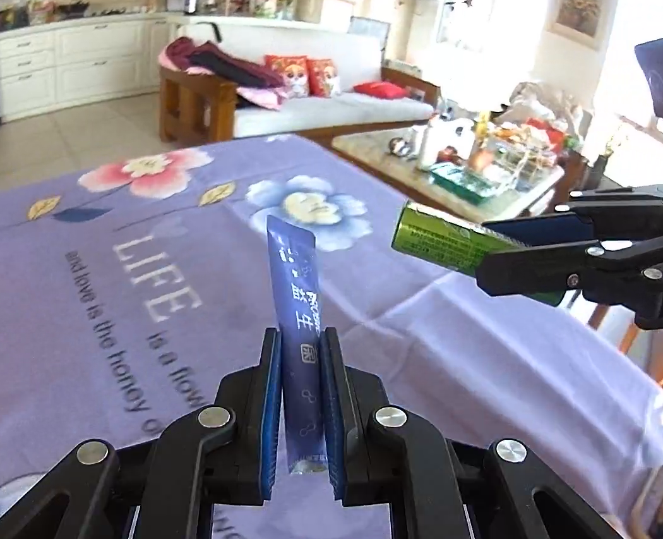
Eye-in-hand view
Camera-to-point at (514, 170) range?
(A) 144cm (B) 62cm (C) 95cm

A

Compared with the point at (366, 151), is the blue sachet at (296, 294) closer to the camera?
(A) No (B) Yes

B

Of the two, the point at (213, 328) and the point at (125, 133), which is closest to the camera?
(A) the point at (125, 133) (B) the point at (213, 328)

B

